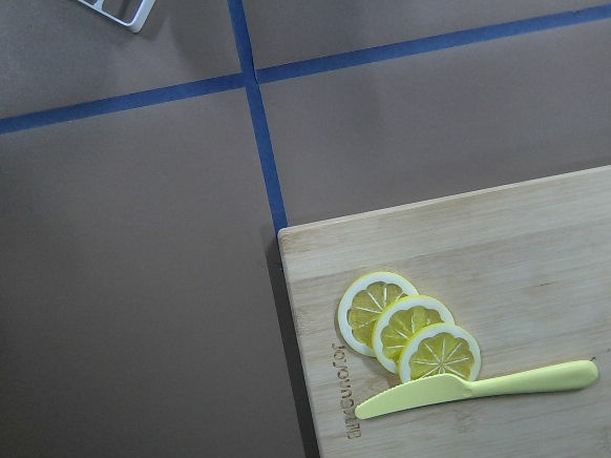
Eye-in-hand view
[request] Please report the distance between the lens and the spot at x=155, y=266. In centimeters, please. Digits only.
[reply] 34.3
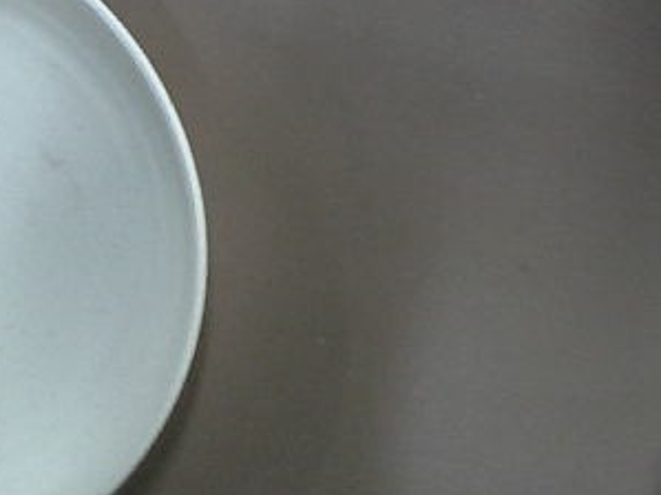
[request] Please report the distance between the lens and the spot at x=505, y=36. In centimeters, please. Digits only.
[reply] 29.3
